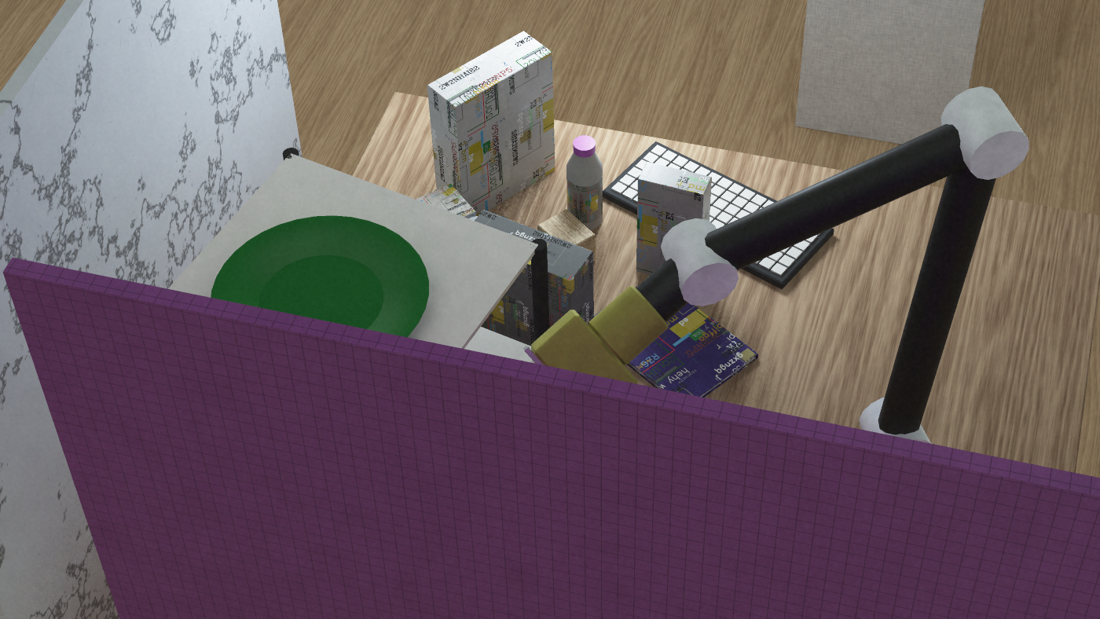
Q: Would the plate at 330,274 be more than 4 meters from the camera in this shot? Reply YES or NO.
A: NO
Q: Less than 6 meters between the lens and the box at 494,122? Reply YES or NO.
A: YES
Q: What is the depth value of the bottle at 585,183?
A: I'd say 2.59 meters.
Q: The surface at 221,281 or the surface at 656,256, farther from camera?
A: The surface at 656,256 sits farther back.
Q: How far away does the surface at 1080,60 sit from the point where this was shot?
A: Maybe 4.09 meters.
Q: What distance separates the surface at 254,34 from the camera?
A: Its depth is about 2.75 meters.
